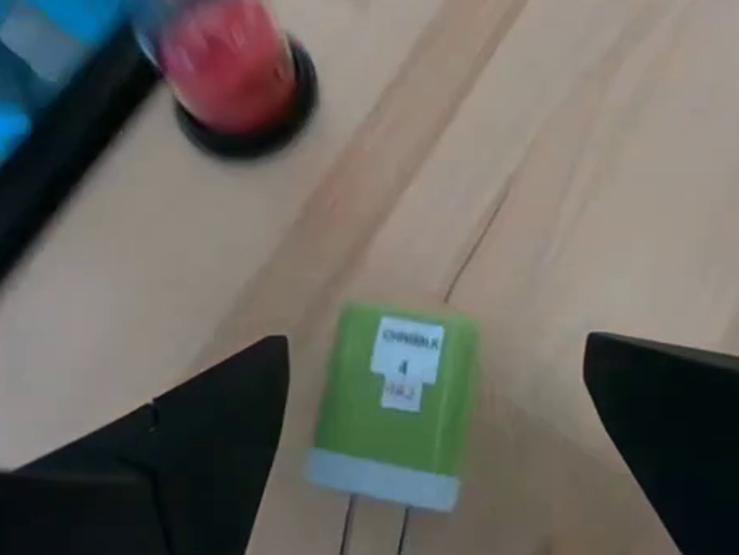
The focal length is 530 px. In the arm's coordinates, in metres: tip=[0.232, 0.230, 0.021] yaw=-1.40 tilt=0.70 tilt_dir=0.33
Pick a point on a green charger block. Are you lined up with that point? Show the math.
Green charger block: pixel (387, 452)
Going straight down, the gripper lands at: (446, 360)
Error right in the image ≈ -0.012 m
Error up in the image ≈ -0.018 m
Image right, in the arm's axes = (cos(yaw), sin(yaw)) = (cos(-1.40), sin(-1.40)) = (0.170, -0.985)
Image up, in the arm's axes = (-sin(yaw), cos(yaw)) = (0.985, 0.170)
Move = error right × image right + error up × image up = -0.012 × (0.170, -0.985) + (-0.018) × (0.985, 0.170) = (-0.020, 0.009) m
New position = tip + move = (0.232, 0.230) + (-0.020, 0.009) = (0.212, 0.239) m
Length of the move = √((-0.020)² + 0.009²) = 0.022 m
Lined up (within 0.02 m)? 0.022 ≥ 0.02, so no
